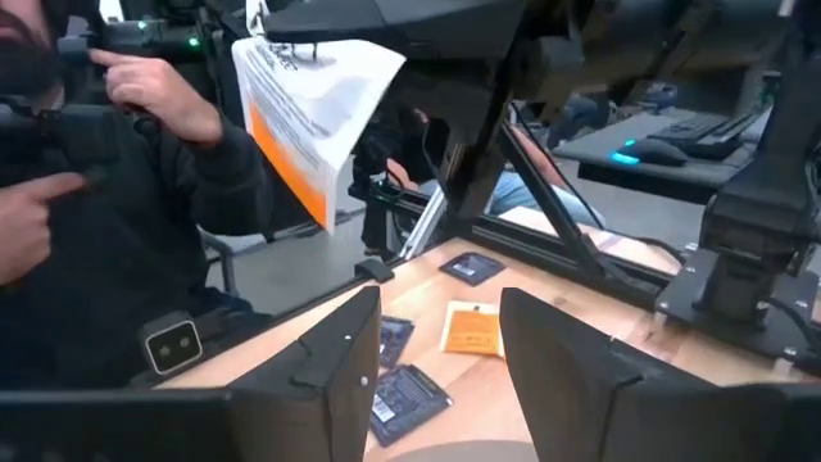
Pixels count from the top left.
Across and up/down, how far is the orange packet from where the TCP is pointing? Report lengths in meters. A rough figure will do. Answer in JSON. Count right and up as positive. -> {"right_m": 0.06, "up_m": -0.20}
How far is the orange packet from where the picture was taken? Report lengths in meters. A rough figure will do. Answer in JSON. -> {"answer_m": 0.45}
